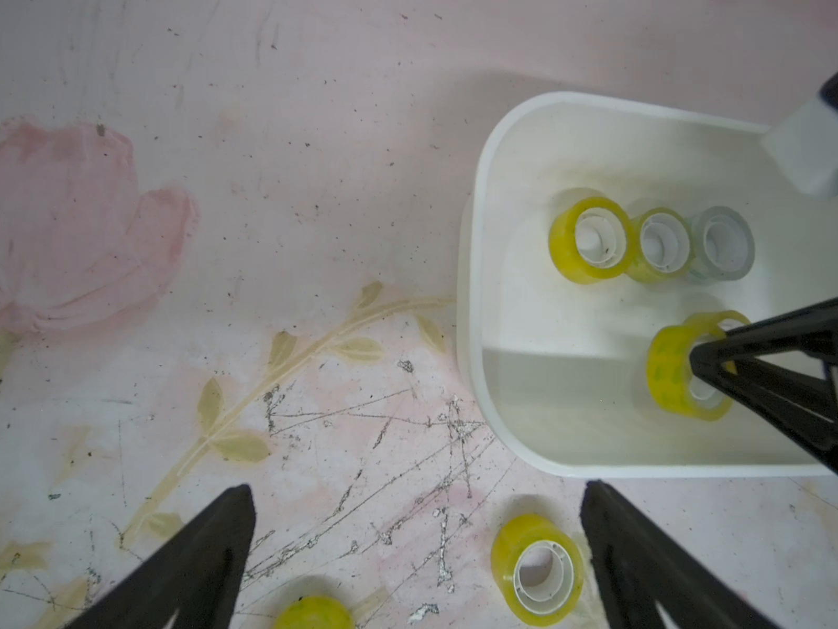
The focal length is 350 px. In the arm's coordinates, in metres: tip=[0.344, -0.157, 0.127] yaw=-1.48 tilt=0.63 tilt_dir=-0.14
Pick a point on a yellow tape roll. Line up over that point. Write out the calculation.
Yellow tape roll: pixel (541, 604)
Spot straight below the gripper: (386, 427)
Error right in the picture ≈ 0.086 m
Error up in the picture ≈ -0.089 m
Picture right, in the arm's axes = (cos(yaw), sin(yaw)) = (cos(-1.48), sin(-1.48)) = (0.091, -0.996)
Picture up, in the arm's axes = (-sin(yaw), cos(yaw)) = (0.996, 0.091)
Move = error right * picture right + error up * picture up = 0.086 * (0.091, -0.996) + (-0.089) * (0.996, 0.091) = (-0.081, -0.094) m
Target = tip + move = (0.344, -0.157) + (-0.081, -0.094) = (0.263, -0.251) m
Length of the move = sqrt((-0.081)^2 + (-0.094)^2) = 0.124 m
Lined up already (within 0.02 m)? 0.124 >= 0.02, so no
